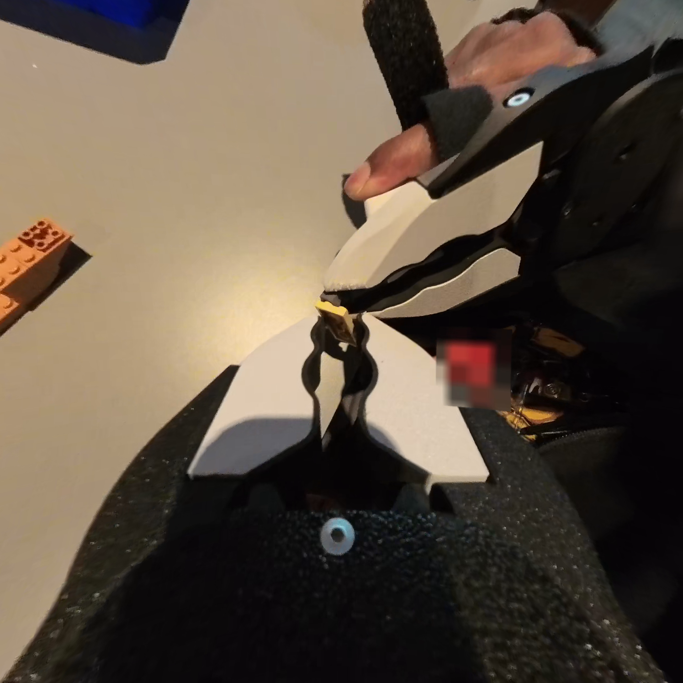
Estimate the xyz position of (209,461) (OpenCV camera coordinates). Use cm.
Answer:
(-3.0, 2.7, 6.5)

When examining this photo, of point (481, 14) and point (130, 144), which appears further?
point (481, 14)

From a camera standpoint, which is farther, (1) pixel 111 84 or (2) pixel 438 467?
(1) pixel 111 84

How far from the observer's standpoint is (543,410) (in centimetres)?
19.1

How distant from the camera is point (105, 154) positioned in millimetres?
172

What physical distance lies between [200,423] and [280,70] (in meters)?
0.251

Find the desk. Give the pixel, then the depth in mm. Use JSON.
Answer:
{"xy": [185, 185], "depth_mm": 177}

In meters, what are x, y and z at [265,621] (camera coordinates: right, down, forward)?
(-0.011, 0.039, 0.040)

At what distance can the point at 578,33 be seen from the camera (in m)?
0.122

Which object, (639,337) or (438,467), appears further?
(639,337)

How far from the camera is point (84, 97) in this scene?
176 millimetres

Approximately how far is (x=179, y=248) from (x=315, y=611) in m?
0.184

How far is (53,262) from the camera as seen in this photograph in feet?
0.479

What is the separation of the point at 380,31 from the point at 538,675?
0.178m

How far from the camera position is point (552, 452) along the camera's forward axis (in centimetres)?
16.7

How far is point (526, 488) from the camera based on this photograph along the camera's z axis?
0.060m

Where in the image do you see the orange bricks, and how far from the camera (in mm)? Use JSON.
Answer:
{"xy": [25, 258], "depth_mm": 136}

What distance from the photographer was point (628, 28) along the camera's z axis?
5.020 ft

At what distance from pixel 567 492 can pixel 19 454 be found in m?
0.284
